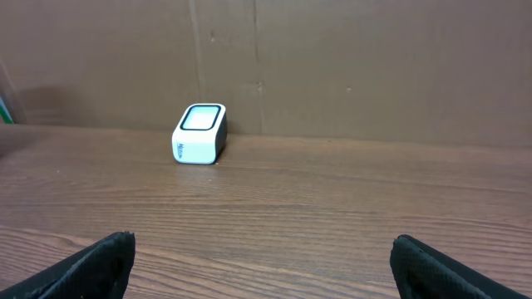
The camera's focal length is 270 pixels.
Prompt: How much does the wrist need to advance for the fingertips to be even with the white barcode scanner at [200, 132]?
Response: 40.9 centimeters in the pointing direction.

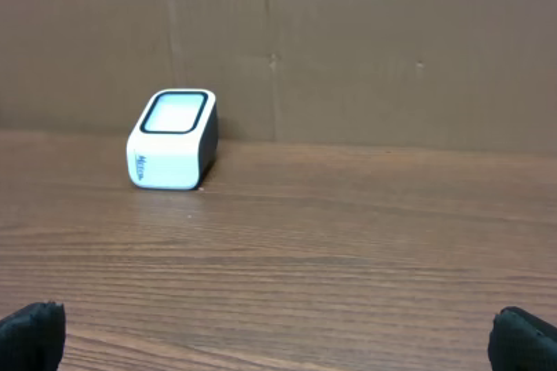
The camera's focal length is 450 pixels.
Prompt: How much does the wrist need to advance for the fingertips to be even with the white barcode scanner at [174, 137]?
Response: 40.9 centimeters in the pointing direction.

